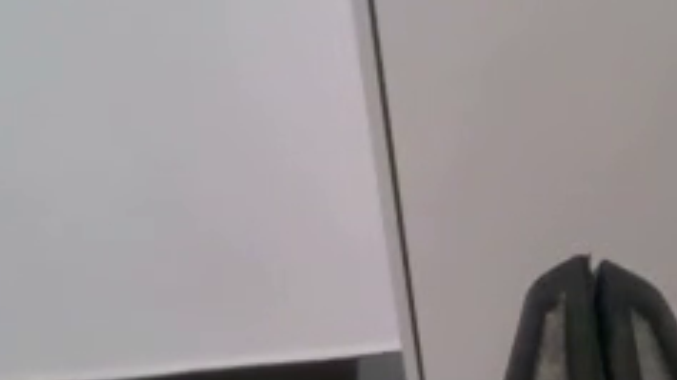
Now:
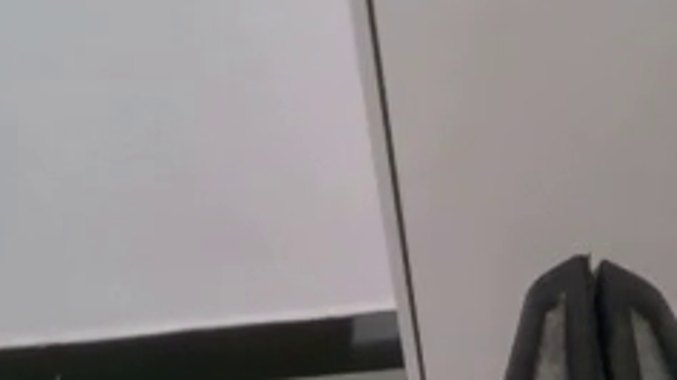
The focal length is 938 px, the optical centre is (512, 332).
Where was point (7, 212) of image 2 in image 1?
[22, 255]
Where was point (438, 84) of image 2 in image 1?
[442, 125]
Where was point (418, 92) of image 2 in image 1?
[423, 133]
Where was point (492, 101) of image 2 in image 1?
[494, 141]
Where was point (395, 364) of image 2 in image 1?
out of view
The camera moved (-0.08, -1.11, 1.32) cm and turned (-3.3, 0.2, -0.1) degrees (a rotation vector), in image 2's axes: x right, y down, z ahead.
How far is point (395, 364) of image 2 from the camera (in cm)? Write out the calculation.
In image 1: out of view, so can't triangulate
Estimated depth ≈ 82.3 cm
